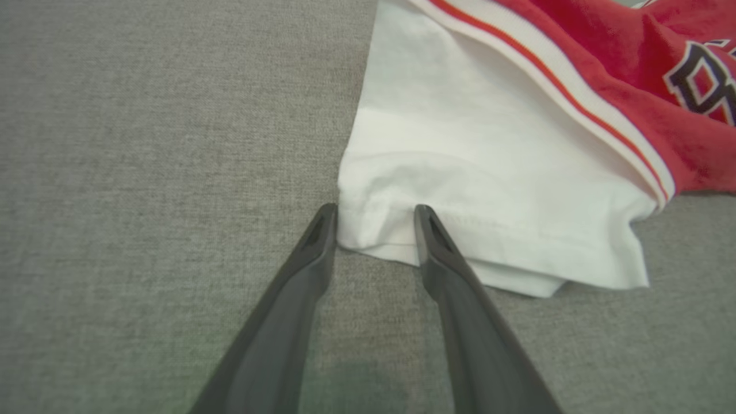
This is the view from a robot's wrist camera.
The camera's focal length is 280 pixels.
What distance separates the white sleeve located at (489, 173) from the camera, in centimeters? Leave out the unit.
11
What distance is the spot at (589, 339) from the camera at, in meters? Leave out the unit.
0.10
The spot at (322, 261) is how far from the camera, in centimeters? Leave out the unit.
8
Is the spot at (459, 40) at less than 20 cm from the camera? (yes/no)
yes
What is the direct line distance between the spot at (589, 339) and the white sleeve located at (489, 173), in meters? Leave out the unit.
0.07
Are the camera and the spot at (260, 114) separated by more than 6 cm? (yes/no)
yes
